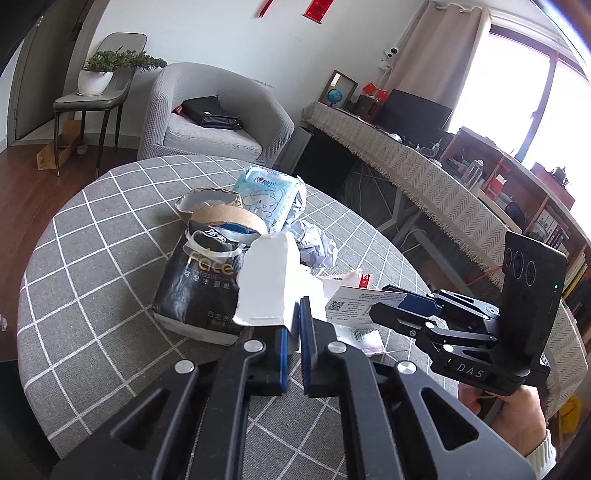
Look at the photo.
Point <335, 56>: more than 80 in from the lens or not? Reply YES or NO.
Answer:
NO
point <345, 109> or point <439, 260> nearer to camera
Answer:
Point <439, 260>
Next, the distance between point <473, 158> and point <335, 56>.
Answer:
47 in
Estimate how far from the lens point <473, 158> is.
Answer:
33 in
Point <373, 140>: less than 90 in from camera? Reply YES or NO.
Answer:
YES
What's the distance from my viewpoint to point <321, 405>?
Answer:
5 in
